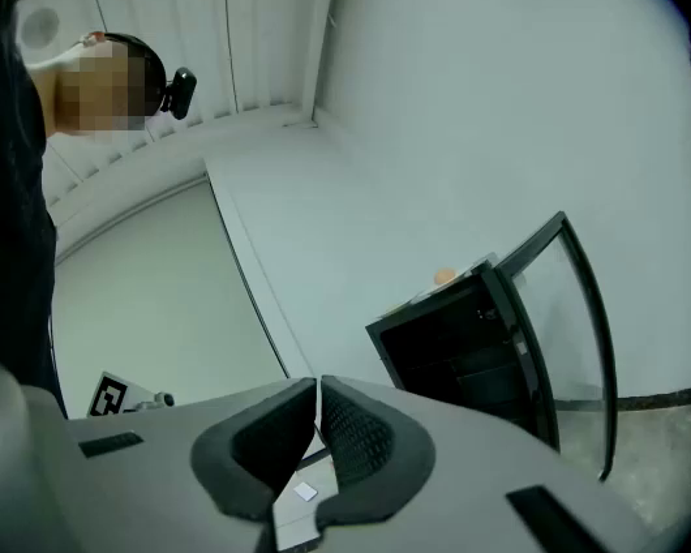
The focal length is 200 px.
Question: Guess how far the point at column 367, row 103 is from the lens. Answer in cm.
Answer: Approx. 103.9 centimetres

Question: Tell me the distance from the camera to the point at column 267, row 153. Answer in cm.
Answer: Approx. 123.9 centimetres

Question: Using depth, how far is the point at column 157, row 153 from the point at column 273, row 239? Answer in cm.
Answer: Approx. 113.7 centimetres

Question: Depth to the point at column 157, row 153, please. Answer in cm.
Answer: Approx. 88.7 centimetres

Question: What's the as-the-crow-flies distance from the point at column 256, row 321 to the point at column 339, row 288? Answer in cm.
Answer: Approx. 48.5 centimetres

